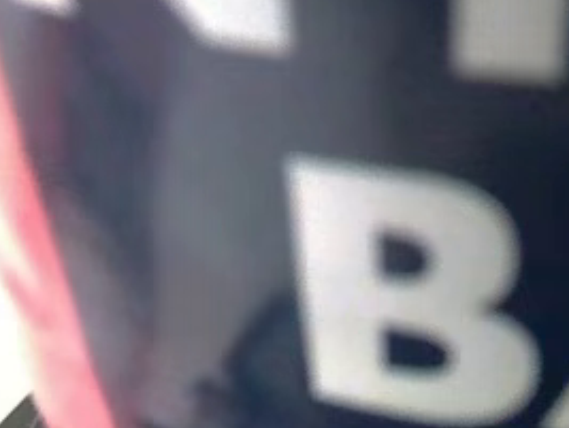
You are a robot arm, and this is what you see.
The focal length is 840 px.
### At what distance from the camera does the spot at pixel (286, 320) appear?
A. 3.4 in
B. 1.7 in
B

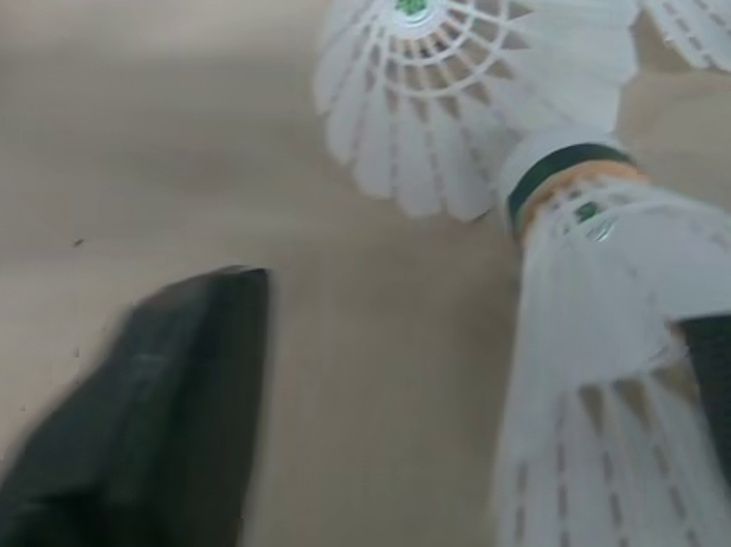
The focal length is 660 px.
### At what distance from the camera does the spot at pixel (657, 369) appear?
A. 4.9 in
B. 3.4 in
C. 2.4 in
B

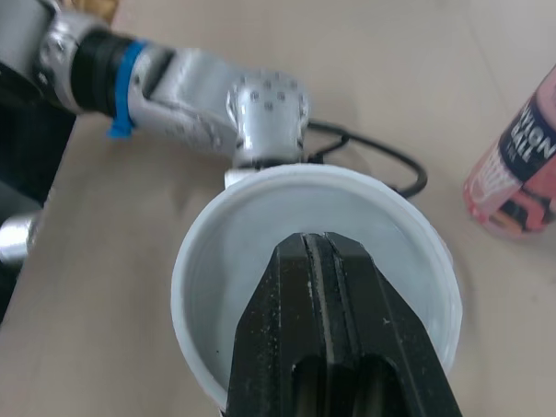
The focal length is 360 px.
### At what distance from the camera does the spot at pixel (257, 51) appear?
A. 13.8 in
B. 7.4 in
A

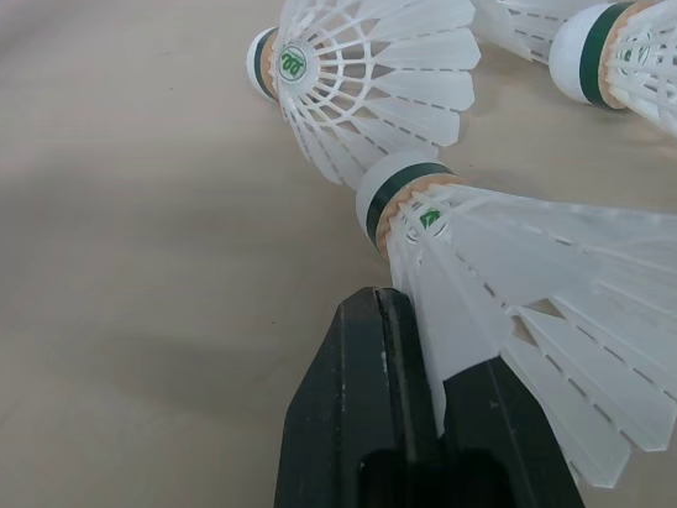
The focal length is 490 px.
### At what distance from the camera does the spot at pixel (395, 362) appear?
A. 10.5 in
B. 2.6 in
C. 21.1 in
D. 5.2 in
B

